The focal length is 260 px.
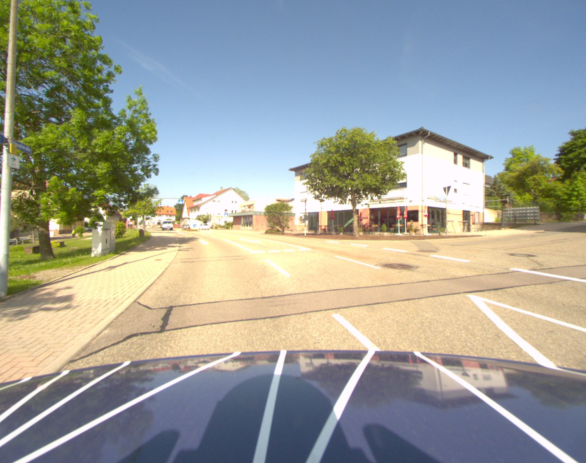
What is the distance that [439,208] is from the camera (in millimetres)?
24497

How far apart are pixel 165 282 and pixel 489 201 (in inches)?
1499

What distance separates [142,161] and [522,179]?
43.1 meters

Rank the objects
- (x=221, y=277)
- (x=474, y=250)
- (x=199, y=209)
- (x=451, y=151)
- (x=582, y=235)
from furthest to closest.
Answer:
(x=199, y=209) > (x=451, y=151) > (x=582, y=235) > (x=474, y=250) > (x=221, y=277)

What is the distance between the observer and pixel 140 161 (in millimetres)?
13032

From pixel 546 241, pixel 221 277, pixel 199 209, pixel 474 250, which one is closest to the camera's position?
pixel 221 277

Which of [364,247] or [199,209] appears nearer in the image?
[364,247]

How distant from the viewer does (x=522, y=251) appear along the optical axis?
12767mm

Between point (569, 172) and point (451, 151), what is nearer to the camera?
point (451, 151)

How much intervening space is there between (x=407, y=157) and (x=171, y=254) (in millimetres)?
21091

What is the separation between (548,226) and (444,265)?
2251 cm

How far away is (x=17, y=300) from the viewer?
502cm

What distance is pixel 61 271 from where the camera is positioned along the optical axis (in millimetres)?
8438

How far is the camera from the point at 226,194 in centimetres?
7868

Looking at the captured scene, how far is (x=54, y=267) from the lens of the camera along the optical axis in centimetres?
874

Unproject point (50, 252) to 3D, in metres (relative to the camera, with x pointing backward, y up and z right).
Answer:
(-11.63, -0.94, -11.19)

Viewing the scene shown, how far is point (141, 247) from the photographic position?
48.1ft

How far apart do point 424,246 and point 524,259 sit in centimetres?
531

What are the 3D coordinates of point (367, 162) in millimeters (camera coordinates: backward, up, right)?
(-20529, 5438, 5835)

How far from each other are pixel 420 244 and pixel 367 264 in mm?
8478

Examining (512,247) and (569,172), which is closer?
(512,247)

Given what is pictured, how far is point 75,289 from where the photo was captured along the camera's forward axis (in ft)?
19.6

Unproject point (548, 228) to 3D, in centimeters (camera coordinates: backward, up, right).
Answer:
(-2258, 27, 2131)
